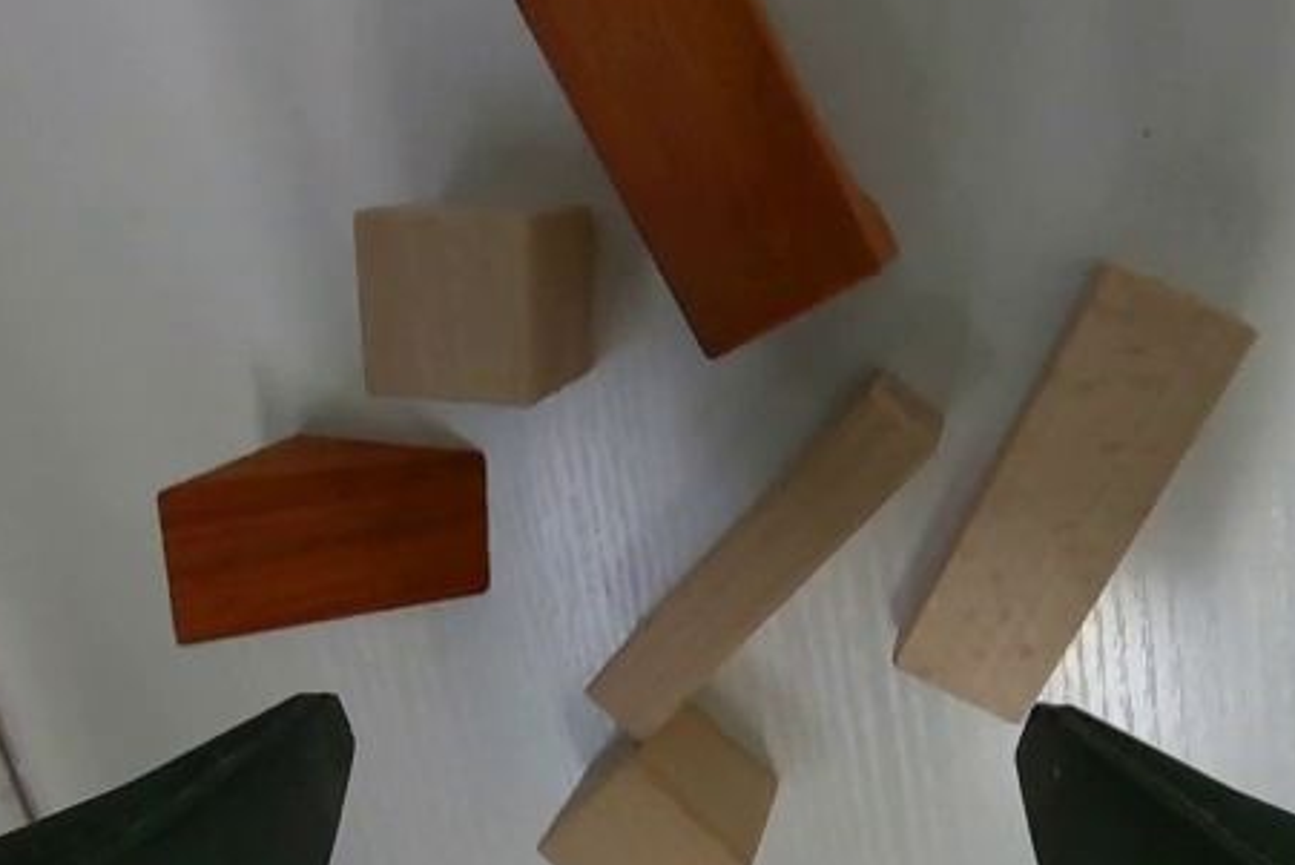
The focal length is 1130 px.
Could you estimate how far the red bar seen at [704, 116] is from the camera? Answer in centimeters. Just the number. 15.8
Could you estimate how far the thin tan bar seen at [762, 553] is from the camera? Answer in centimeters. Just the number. 19.5
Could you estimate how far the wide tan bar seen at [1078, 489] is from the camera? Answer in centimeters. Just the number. 17.8
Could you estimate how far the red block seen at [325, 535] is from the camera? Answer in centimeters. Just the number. 20.6
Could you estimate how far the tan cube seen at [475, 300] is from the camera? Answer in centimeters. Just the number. 17.5
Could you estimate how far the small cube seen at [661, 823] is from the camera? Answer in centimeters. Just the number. 20.2
